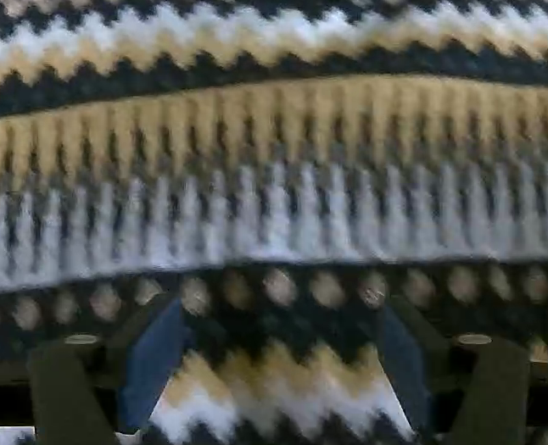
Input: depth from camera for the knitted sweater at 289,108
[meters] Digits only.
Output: 0.249
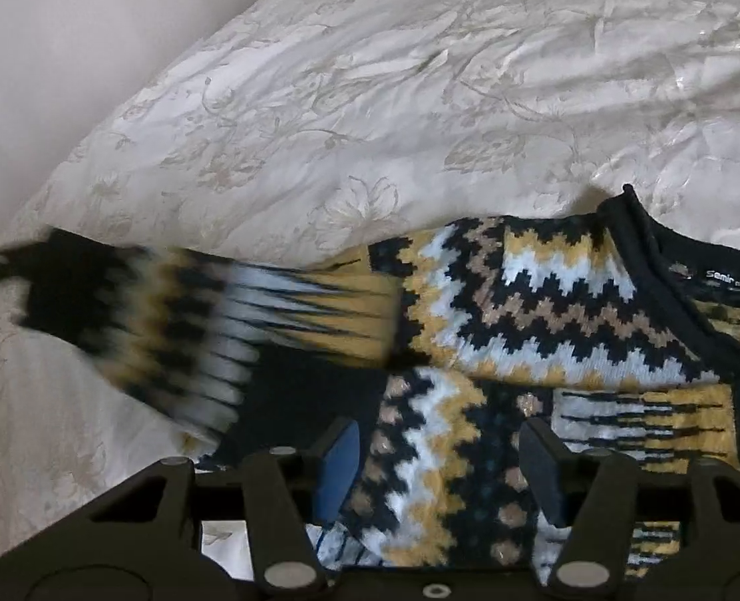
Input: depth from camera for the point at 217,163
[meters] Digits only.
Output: 0.428
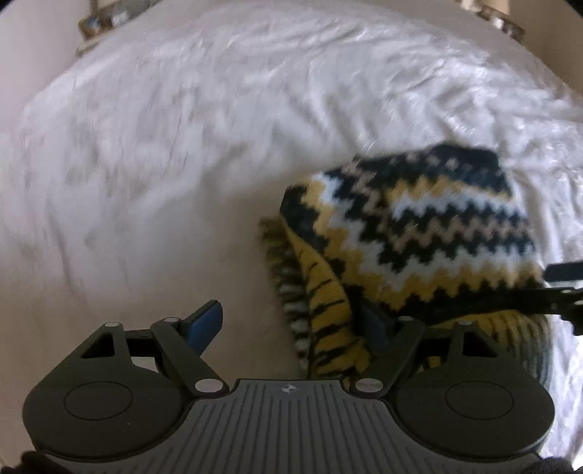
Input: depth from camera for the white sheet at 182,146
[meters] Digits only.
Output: 0.237
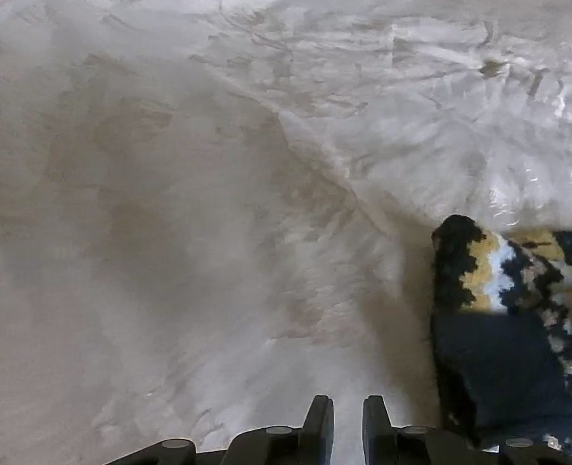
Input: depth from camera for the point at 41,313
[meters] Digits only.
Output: 0.203
